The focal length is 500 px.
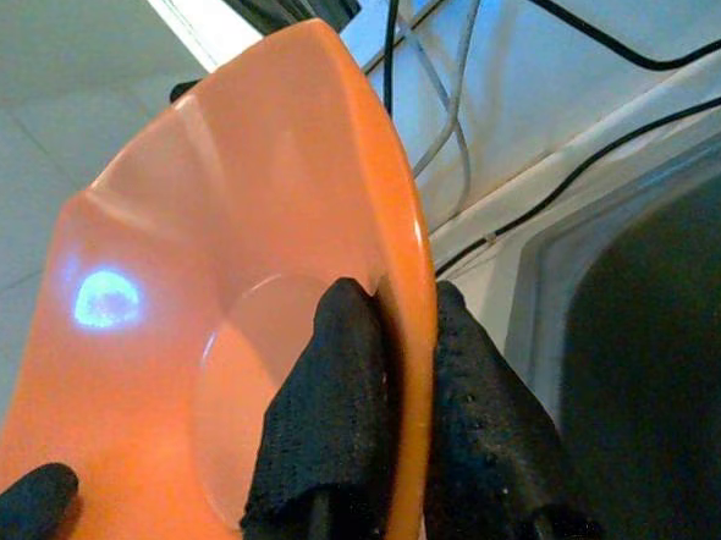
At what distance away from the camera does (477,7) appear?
36.3 cm

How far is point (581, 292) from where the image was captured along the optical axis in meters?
0.312

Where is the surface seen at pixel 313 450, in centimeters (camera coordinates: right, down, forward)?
(-0.6, 2.1, 5.8)

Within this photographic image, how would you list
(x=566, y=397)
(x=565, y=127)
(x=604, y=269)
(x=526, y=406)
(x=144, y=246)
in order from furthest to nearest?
(x=565, y=127)
(x=604, y=269)
(x=566, y=397)
(x=144, y=246)
(x=526, y=406)

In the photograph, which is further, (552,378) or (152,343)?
(552,378)

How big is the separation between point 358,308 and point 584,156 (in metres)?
0.403

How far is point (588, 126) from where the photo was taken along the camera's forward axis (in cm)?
41.5

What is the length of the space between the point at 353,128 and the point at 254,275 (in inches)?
4.16

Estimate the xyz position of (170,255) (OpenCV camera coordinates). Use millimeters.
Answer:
(-80, -6, 206)

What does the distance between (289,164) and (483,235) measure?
0.355m

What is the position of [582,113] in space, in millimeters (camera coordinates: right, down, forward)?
(187, -133, 411)

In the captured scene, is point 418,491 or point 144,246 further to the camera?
point 144,246

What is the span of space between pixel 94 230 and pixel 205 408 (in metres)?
0.091

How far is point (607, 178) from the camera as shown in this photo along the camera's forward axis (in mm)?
395

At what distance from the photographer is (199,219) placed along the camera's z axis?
0.193 metres

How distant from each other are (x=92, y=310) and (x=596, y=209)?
336 mm

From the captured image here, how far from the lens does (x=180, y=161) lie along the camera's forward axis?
0.183 m

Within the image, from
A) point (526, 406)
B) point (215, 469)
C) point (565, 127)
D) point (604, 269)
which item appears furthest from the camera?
point (565, 127)

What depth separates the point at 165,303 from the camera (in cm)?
21.0

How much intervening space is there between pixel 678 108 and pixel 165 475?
16.40 inches

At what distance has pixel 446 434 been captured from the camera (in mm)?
64

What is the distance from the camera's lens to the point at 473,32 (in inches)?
15.77
